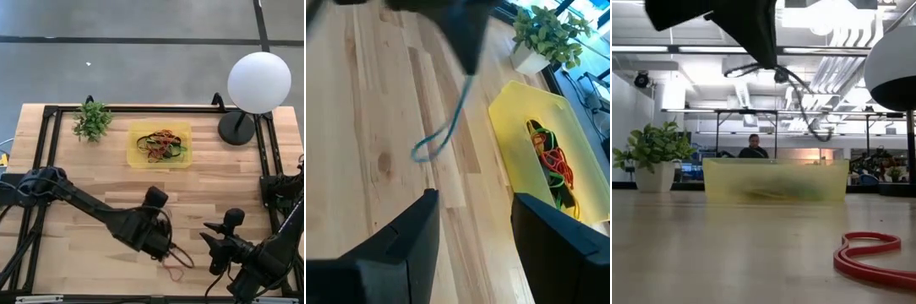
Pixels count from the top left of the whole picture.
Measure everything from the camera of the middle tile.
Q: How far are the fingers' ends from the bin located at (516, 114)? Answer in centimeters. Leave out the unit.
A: 35.8
